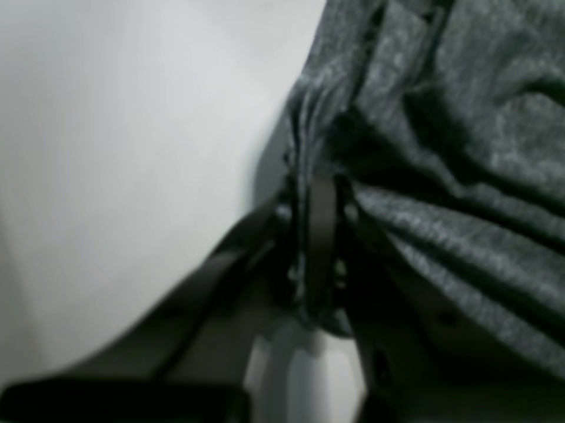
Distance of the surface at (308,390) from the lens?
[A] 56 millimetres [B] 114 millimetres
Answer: [B]
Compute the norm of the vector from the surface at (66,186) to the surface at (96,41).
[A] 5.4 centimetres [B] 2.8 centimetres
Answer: [A]
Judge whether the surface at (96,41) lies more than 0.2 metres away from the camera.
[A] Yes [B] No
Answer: [B]
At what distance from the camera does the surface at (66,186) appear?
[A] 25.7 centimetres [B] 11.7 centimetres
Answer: [B]
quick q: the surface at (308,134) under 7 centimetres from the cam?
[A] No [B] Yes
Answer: [A]
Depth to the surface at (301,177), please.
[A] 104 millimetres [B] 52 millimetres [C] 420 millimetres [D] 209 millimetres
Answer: [A]
